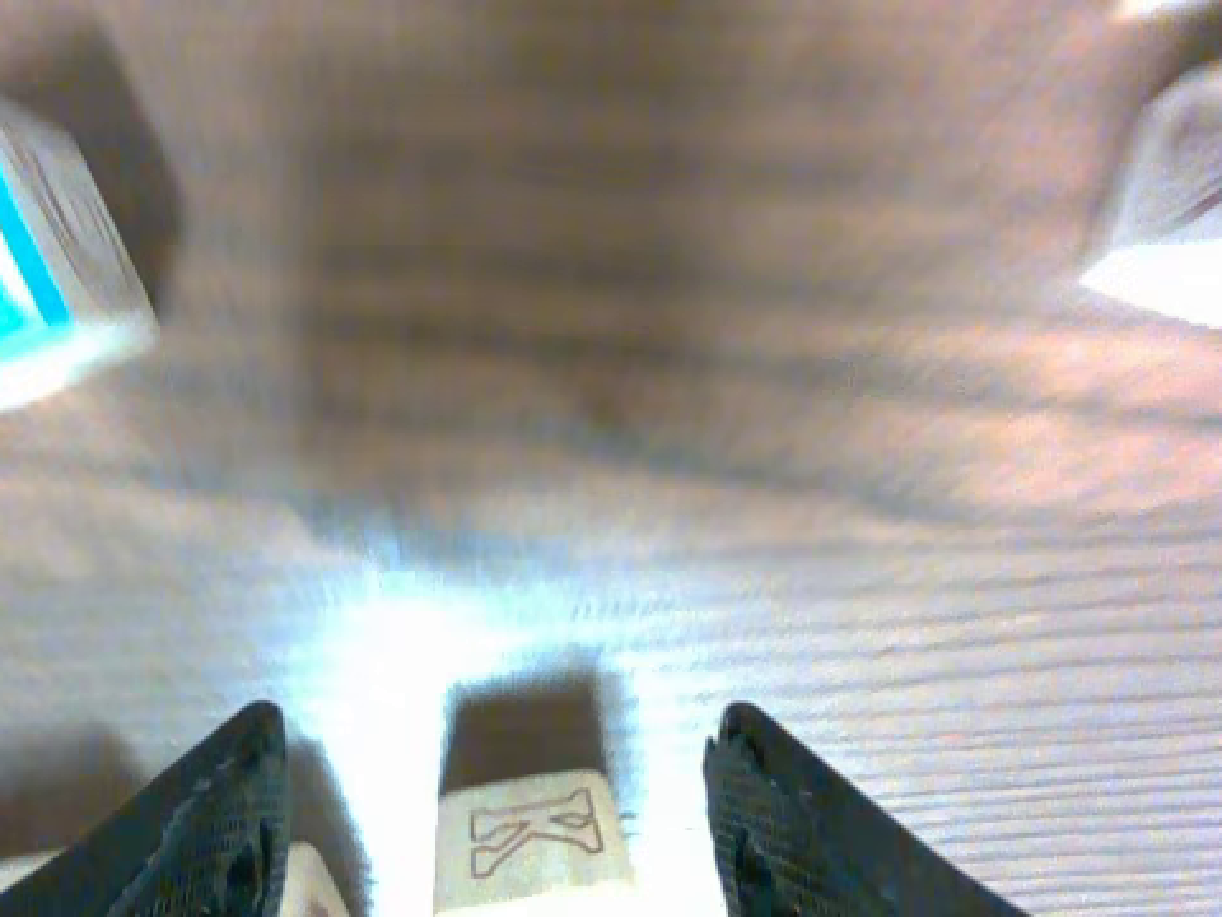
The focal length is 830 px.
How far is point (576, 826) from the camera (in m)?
0.129
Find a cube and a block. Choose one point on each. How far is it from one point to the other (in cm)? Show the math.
Cube: at (1195, 258), depth ≈ 11.7 cm
Block: at (528, 836), depth ≈ 12.8 cm
Gap in the image plane ≈ 12.9 cm
Depth gap = 12.8 - 11.7 = 1.1 cm
Total distance = √(gap in the image plane² + depth gap²) = √(12.9² + 1.1²) = 12.9 cm
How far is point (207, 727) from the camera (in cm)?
13.9
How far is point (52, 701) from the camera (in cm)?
13.7
